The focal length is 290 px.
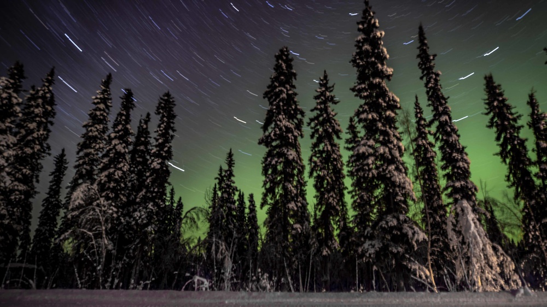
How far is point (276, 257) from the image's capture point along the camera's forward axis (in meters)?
17.9

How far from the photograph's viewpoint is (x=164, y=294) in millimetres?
3629

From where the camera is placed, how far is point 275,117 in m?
22.5

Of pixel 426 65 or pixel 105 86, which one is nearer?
pixel 426 65

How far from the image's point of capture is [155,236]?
1750 cm

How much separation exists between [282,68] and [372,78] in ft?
27.2

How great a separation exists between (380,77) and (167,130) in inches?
800

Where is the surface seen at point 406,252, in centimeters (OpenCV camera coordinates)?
(711, 529, 1549)

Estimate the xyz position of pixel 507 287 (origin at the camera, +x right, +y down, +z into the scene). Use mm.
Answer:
(10988, 6310, 13578)

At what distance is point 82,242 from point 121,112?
12877mm

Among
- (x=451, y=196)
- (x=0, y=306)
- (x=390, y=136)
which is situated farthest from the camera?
(x=451, y=196)

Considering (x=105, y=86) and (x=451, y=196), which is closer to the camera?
(x=451, y=196)

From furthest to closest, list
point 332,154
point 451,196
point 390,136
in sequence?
point 332,154
point 451,196
point 390,136

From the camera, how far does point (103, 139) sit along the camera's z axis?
90.1ft

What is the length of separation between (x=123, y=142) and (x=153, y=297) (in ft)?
90.8

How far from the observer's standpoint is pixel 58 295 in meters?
3.67

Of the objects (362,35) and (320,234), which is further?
(320,234)

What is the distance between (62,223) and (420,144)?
3397 centimetres

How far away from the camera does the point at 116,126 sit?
92.8ft

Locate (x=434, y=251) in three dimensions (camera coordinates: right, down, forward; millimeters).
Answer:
(12787, 7821, 23016)

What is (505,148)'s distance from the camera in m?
25.8

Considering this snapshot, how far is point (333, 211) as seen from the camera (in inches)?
928

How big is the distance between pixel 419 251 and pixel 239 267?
570 inches
